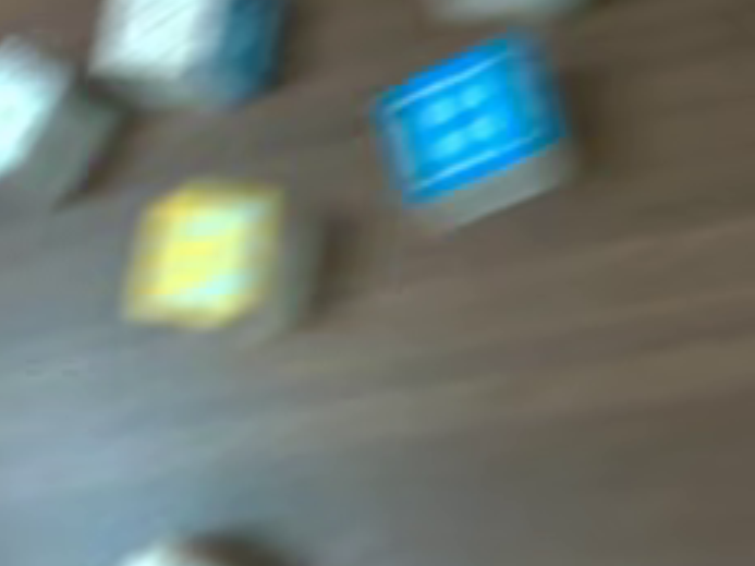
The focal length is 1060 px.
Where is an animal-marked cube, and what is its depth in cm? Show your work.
Position in the image: (191, 14)
Endpoints: (98, 23), (274, 33)
Size in the image = sqrt((274 - 98)**2 + (33 - 23)**2) = 176 px
Real size ~ 5.0 cm
Depth = focal length * real size / size in the image = 1060 * 5.0 / 176 = 30.1 cm
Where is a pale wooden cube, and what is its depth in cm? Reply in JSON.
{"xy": [24, 129], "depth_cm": 30.0}
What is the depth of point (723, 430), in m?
0.242
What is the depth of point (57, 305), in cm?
31.6
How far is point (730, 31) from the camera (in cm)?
26.0
